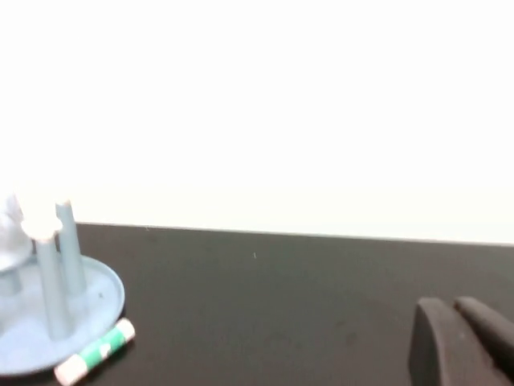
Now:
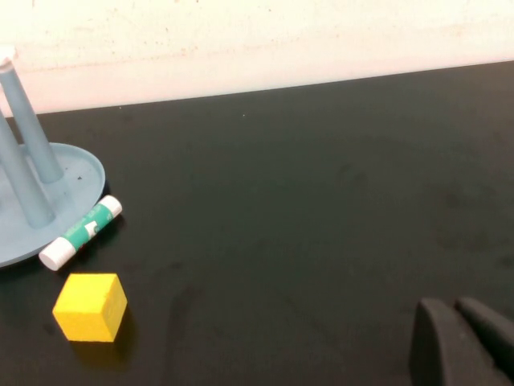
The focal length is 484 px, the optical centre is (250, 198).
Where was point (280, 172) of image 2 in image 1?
[281, 319]
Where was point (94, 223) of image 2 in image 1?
[108, 345]
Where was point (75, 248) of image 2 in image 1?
[88, 368]
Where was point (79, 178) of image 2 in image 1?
[101, 295]
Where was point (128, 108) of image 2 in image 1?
[154, 230]
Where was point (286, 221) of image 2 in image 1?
[281, 372]
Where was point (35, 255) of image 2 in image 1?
[51, 369]
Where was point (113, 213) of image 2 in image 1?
[126, 339]
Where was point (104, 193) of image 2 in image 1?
[121, 315]
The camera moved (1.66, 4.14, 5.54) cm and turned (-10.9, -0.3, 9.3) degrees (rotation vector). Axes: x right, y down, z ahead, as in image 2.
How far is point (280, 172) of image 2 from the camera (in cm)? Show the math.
Same point in image 1: (281, 319)
Lens distortion: small
With the camera's turn undone = (281, 319) rotated by (10.9, 0.3, -9.3) degrees = (294, 218)
Shift in y = 218 − 172 = 46 px
Pixels from centre = 218 − 198 = 20 px
Depth = (focal length × move down − pixels from centre × move ahead) ÷ shift = (484 × 4.14 − 20 × 5.54) ÷ 46 = (2003.76 − 110.8) ÷ 46 = 1892.96 ÷ 46 = 41.2 cm
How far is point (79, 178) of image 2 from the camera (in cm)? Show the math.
Same point in image 1: (101, 295)
Lens distortion: small
With the camera's turn undone = (101, 295) rotated by (10.9, 0.3, -9.3) degrees = (117, 224)
Shift in y = 224 − 178 = 46 px
Pixels from centre = 224 − 198 = 26 px
Depth = (focal length × move down − pixels from centre × move ahead) ÷ shift = (484 × 4.14 − 26 × 5.54) ÷ 46 = (2003.76 − 144.04) ÷ 46 = 1859.72 ÷ 46 = 40.4 cm
